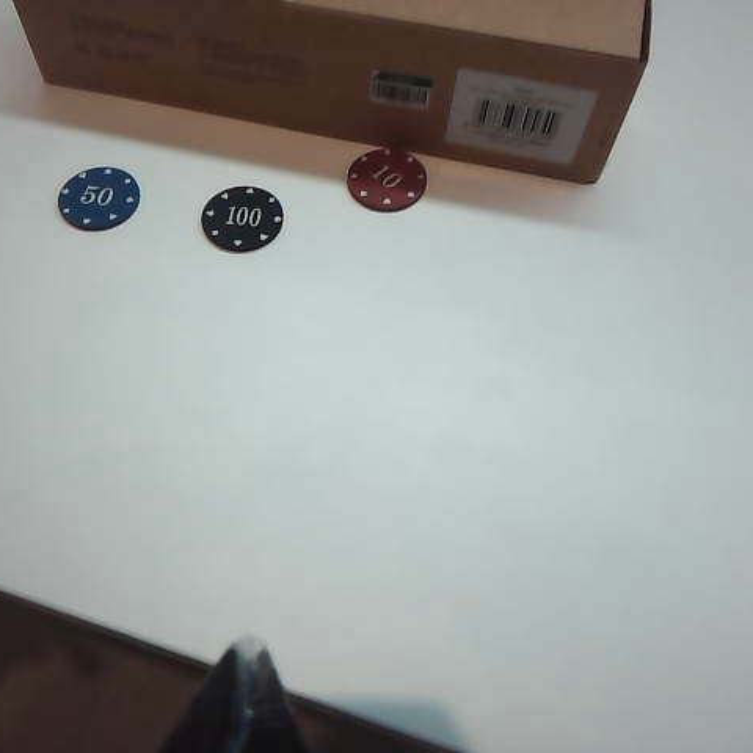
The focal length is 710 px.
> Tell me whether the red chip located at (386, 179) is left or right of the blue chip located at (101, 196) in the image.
right
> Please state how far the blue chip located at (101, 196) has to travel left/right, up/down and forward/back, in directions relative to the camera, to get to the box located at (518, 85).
190 mm to the right, then 39 mm up, then 34 mm back
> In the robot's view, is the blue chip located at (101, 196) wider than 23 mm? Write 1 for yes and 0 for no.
1
